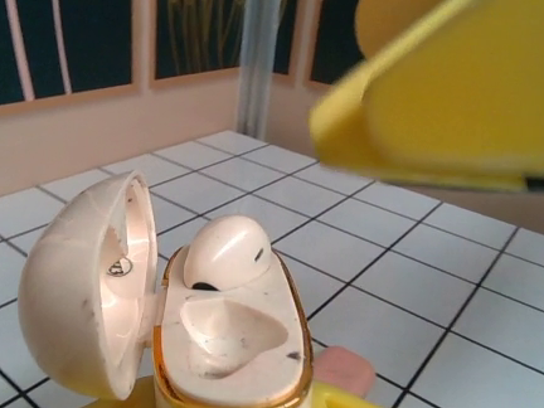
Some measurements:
If a robot asked for the leftmost of the lid and the seated earbud at pixel (232, 248) picked the lid, did it make a mistake?
1: no 2: yes
Answer: 1: no
Which direction would be a mistaken instruction for sliding from the lid over to the seated earbud at pixel (232, 248) in this image, right or left?
1: left 2: right
Answer: 1: left
